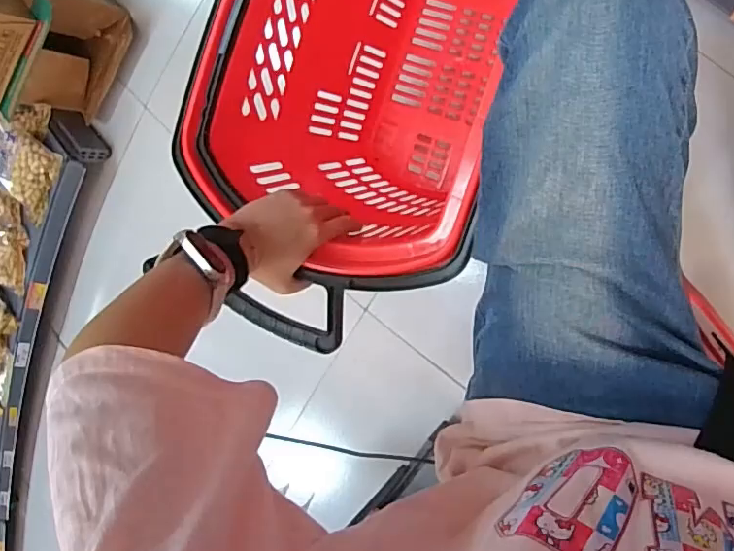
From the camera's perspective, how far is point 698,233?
2.243 ft

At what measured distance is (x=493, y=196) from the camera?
372 mm

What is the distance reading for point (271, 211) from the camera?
509mm

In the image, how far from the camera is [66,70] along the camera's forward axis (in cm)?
100.7

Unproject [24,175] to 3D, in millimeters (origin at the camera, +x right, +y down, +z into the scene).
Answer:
(-640, -159, 949)

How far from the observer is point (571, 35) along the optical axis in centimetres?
30.9

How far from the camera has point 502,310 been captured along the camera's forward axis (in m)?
0.390

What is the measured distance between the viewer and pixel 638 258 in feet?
1.102

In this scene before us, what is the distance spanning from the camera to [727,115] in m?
0.634

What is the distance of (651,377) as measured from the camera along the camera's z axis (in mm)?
347

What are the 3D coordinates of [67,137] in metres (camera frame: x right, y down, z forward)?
(-0.563, -0.229, 0.973)

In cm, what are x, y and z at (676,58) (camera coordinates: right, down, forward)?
(18.4, -13.4, 31.0)
